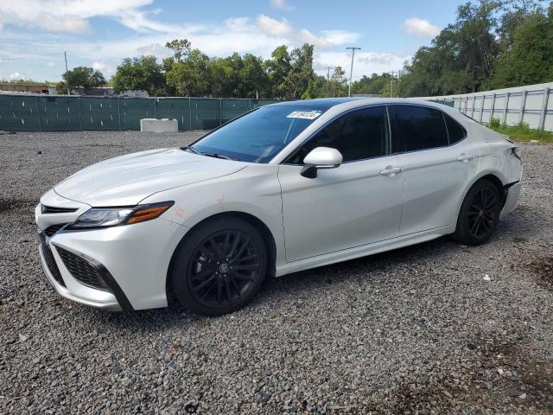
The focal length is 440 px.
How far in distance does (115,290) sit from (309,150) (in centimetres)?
175

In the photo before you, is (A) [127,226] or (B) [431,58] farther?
(B) [431,58]

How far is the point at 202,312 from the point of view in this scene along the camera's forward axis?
3.10 m

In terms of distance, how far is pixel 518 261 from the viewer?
4340 mm

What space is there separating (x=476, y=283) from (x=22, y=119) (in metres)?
22.5

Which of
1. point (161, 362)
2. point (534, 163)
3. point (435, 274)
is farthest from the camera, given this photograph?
point (534, 163)

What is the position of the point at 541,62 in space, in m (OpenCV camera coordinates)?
(28.85, -15.76, 47.75)

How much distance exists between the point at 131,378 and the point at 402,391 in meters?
1.53

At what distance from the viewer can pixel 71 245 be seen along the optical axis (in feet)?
9.01

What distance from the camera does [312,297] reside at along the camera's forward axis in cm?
352

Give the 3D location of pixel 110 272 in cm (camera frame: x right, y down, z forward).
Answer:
(-103, 40, 271)

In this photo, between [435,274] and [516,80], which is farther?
[516,80]

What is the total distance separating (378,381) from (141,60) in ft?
267

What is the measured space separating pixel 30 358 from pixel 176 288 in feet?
3.13

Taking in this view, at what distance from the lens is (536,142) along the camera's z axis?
60.3 ft

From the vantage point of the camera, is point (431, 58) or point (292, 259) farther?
point (431, 58)

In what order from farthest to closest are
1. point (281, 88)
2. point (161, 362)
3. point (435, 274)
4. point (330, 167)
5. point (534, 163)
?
point (281, 88) > point (534, 163) > point (435, 274) > point (330, 167) > point (161, 362)

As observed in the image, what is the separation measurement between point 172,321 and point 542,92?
892 inches

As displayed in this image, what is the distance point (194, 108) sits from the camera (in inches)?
1011

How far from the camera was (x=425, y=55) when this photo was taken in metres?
79.4

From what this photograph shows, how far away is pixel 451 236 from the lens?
4.74 metres

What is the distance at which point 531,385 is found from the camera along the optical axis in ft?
8.14

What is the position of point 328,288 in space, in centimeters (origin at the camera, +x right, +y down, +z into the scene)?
(44, 68, 370)
